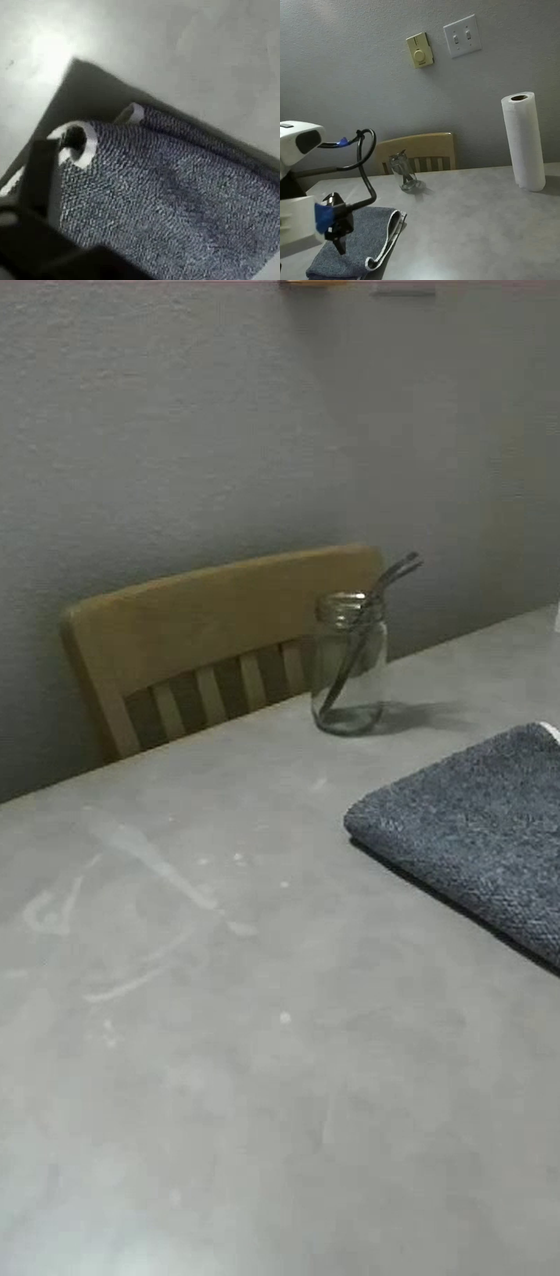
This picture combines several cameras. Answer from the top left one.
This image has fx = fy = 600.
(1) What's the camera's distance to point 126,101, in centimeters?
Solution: 43.3
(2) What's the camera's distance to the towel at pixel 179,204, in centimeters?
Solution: 43.5
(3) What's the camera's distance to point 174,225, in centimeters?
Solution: 45.6
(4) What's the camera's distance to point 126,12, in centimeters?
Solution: 39.1
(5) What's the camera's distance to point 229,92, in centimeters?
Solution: 44.6
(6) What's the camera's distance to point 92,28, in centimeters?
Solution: 39.4
